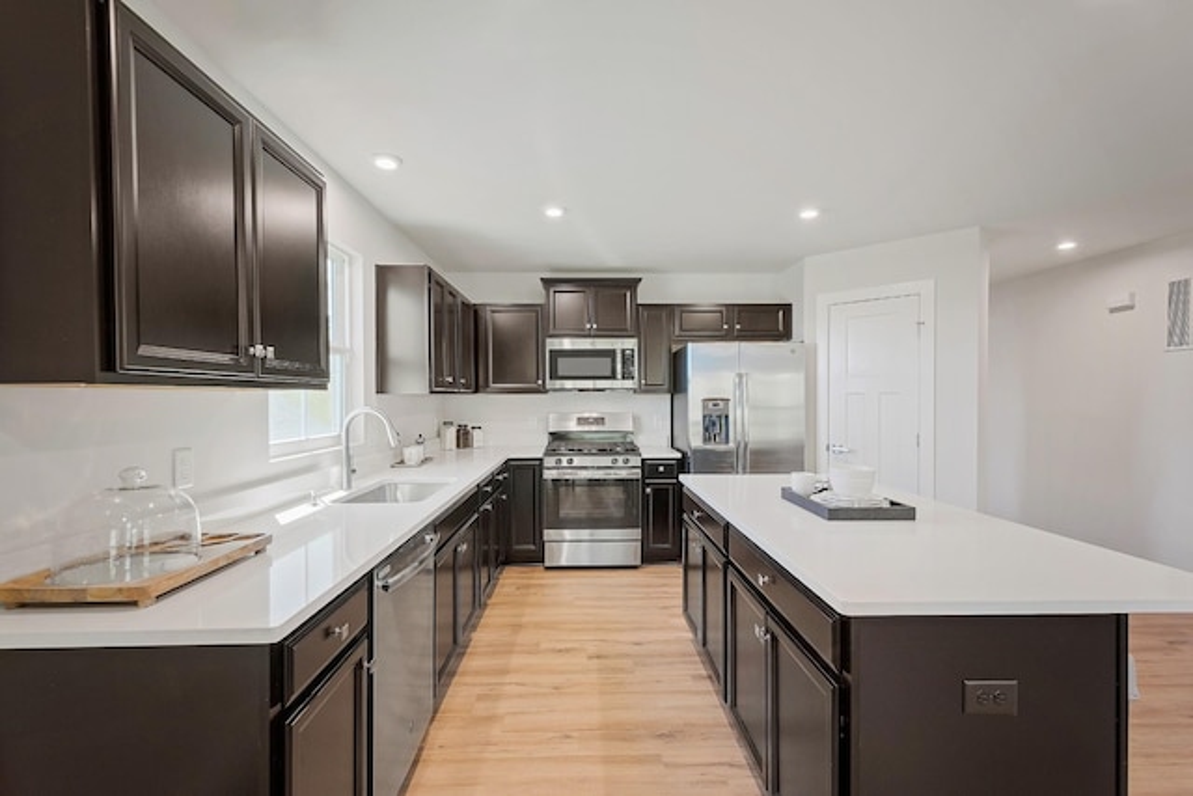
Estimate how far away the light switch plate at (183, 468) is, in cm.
162.8
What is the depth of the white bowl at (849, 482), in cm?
188.7
